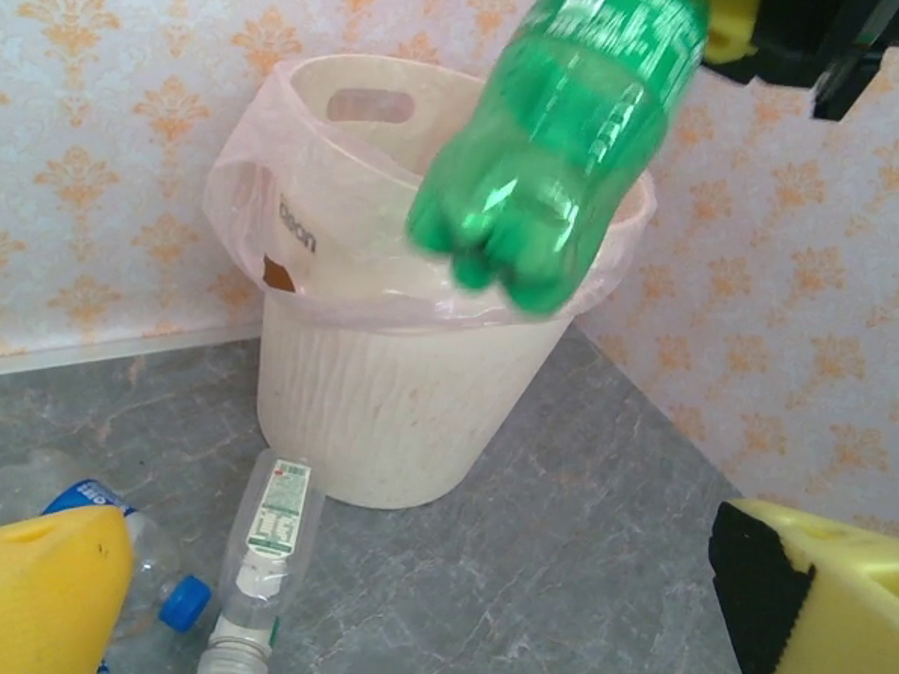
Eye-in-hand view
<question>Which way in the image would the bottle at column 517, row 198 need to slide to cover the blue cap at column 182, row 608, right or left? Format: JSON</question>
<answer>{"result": "left"}</answer>
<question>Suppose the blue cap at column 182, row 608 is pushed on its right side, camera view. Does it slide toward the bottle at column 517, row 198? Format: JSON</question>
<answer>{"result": "no"}</answer>
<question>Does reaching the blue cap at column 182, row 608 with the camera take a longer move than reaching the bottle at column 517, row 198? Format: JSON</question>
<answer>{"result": "yes"}</answer>
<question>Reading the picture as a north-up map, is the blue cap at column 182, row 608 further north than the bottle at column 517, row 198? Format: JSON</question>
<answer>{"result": "no"}</answer>
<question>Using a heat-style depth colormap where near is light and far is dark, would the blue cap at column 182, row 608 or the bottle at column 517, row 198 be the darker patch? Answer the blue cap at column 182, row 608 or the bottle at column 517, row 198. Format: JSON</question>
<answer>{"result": "the blue cap"}</answer>
